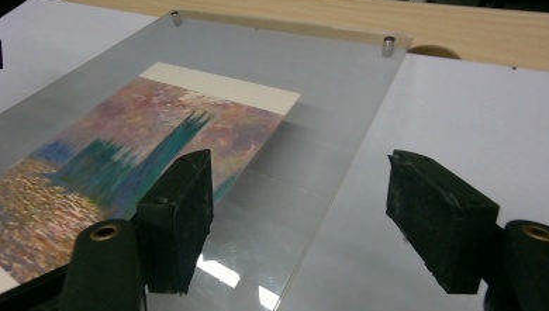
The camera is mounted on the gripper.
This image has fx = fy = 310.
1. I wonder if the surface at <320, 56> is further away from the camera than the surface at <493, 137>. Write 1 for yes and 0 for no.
1
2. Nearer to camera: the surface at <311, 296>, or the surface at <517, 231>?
The surface at <517, 231>
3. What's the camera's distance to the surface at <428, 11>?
Approximately 277 mm
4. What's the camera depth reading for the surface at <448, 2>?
Approximately 1183 mm
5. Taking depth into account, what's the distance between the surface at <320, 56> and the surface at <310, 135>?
Approximately 79 mm
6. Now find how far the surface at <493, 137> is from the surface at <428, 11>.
Approximately 159 mm
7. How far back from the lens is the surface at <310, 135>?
Approximately 204 mm
